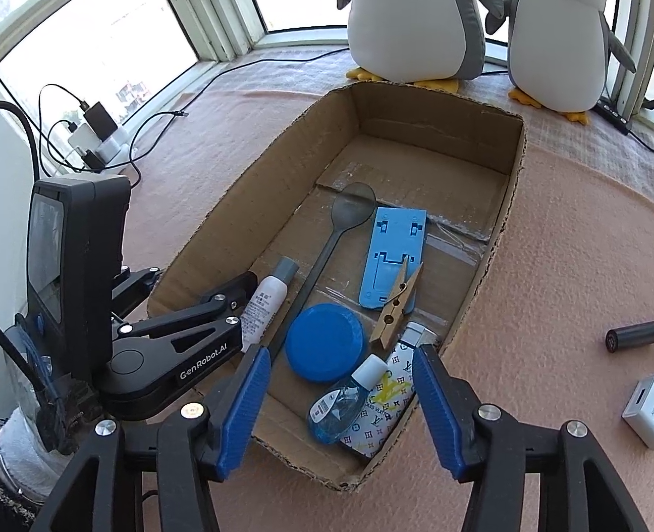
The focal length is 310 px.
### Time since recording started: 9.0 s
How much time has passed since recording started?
9.0 s

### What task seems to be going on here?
Picking up or placing items in a box

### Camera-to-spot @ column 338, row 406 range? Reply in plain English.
Depth: 15.5 cm.

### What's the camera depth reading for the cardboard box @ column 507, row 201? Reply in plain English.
I'd say 15.3 cm.

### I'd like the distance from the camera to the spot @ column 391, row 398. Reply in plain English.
Depth: 15.9 cm.

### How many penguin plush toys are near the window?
Two

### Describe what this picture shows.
Black robot grippers with blue pads are around an open cardboard box holding a dark spoon, a clothespin, small bottles and other items, with two penguin plush toys by the window behind it.

